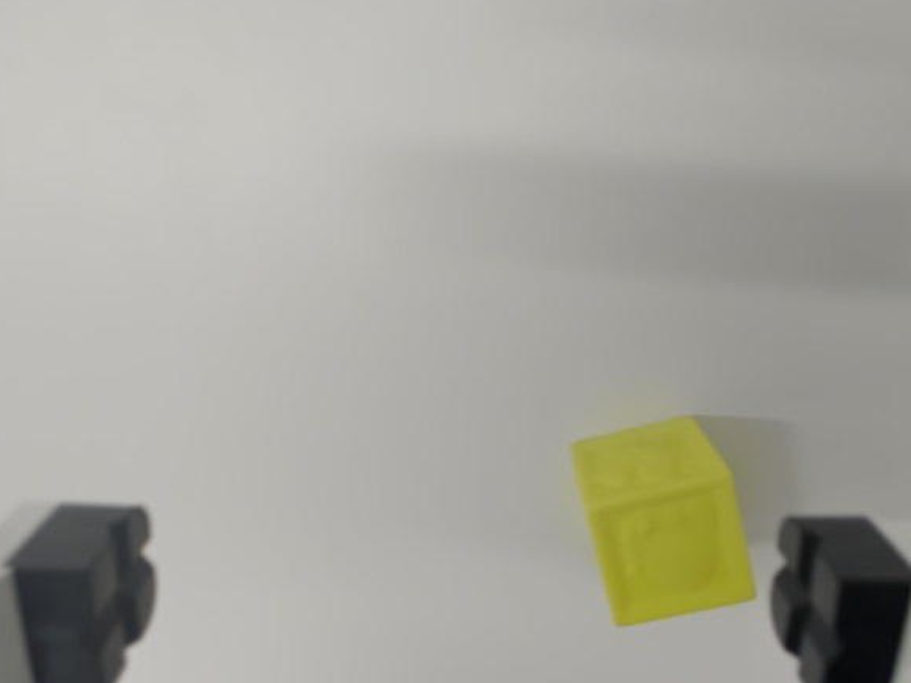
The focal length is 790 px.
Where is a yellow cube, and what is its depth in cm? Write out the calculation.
Position in the image: (655, 484)
Edge pixels: (642, 428), (686, 613)
Span in pixels = sqrt((686 - 642)**2 + (613 - 428)**2) = 190 px
Real span ~ 7.3 cm
Distance = focal length * real span / span in pixels = 790 * 7.3 / 190 = 30.4 cm
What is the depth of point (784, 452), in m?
0.342
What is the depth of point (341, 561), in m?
0.359
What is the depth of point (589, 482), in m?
0.309
